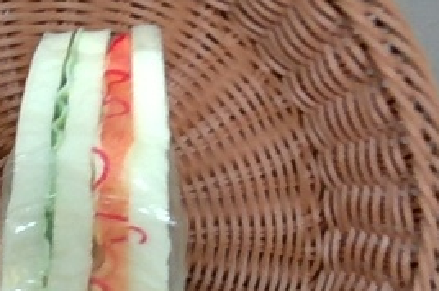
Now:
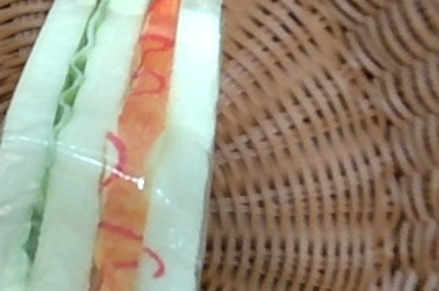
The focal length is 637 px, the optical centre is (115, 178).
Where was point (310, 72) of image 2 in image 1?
[230, 79]
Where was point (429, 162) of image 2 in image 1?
[334, 139]
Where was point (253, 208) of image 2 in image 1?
[199, 193]
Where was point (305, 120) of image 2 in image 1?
[231, 117]
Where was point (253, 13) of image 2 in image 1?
[178, 38]
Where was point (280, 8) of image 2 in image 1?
[200, 32]
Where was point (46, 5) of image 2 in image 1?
[15, 52]
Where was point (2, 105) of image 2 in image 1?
out of view
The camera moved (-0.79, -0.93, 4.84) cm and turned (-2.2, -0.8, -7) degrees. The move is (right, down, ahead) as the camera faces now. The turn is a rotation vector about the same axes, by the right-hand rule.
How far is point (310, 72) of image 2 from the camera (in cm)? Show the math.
In image 1: (230, 79)
Lens distortion: small
With the camera's turn undone = (230, 79) rotated by (2.2, 0.8, 7) degrees = (253, 69)
Shift in x = 253 - 310 = -57 px
Pixels from centre = 253 - 115 = 138 px
Depth = (focal length · move right - pixels from centre · move ahead) / shift = (637 · (-0.79) - 138 · 4.84) / (-57) = (-503.23 - 667.92) / (-57) = -1171.15 / (-57) = 20.5 cm
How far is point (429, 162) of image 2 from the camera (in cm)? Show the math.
In image 1: (334, 139)
Lens distortion: small
With the camera's turn undone = (334, 139) rotated by (2.2, 0.8, 7) degrees = (349, 142)
Shift in x = 349 - 429 = -80 px
Pixels from centre = 349 - 115 = 234 px
Depth = (focal length · move right - pixels from centre · move ahead) / shift = (637 · (-0.79) - 234 · 4.84) / (-80) = (-503.23 - 1132.56) / (-80) = -1635.79 / (-80) = 20.4 cm
